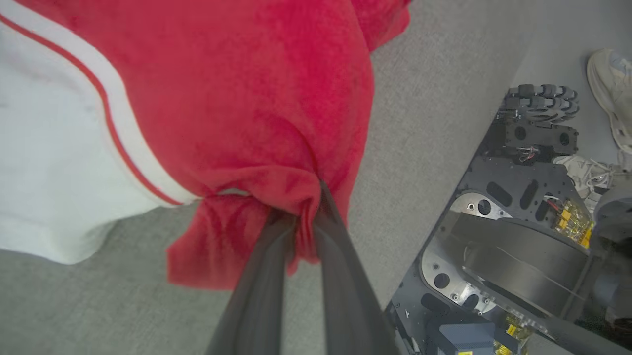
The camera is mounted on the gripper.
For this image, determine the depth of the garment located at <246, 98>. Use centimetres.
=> roughly 12.3 cm
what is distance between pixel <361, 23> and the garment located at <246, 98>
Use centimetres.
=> roughly 7.6 cm
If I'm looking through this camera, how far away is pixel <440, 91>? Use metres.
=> roughly 0.171 m
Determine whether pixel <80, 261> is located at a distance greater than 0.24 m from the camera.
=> no
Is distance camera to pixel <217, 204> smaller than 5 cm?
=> no
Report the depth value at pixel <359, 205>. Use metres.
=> roughly 0.157 m
